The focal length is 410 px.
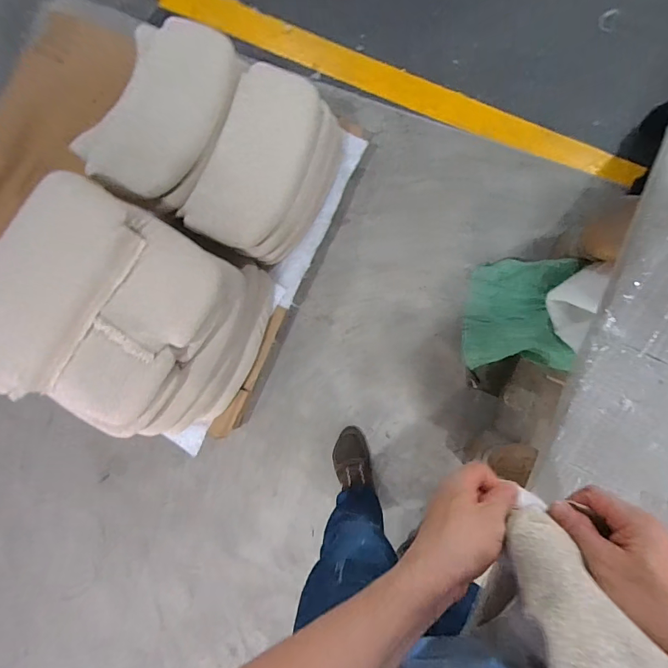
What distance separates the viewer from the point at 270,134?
38.95 inches

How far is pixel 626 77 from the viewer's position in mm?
1268

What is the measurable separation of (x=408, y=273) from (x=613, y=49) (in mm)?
981

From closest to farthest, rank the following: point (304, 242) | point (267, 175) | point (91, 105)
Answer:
point (267, 175) → point (304, 242) → point (91, 105)

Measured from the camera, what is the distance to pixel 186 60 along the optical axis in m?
1.00

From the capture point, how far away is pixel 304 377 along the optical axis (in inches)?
50.68

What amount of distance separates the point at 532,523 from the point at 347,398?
3.029 ft

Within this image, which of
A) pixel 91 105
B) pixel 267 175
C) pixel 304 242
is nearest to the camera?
pixel 267 175

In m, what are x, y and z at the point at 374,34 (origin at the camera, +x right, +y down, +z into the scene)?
(0.138, -1.010, 1.386)

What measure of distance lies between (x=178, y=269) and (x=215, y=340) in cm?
20.0

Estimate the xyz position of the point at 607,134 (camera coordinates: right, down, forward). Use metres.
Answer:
(0.881, -0.641, 1.274)

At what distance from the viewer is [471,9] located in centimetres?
133.3

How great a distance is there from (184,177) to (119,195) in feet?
0.51

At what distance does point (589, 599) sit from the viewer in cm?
27.5

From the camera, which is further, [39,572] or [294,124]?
[39,572]

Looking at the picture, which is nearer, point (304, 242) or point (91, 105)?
point (304, 242)

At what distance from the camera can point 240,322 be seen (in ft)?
3.48

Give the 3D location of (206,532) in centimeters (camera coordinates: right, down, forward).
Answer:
(-38.7, 60.9, 125.5)

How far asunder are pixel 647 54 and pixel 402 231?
0.94 metres

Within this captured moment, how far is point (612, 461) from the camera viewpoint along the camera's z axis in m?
0.46

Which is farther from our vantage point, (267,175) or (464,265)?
(464,265)

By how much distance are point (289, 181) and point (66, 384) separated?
66.7cm

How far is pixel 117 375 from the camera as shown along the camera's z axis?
86.2cm
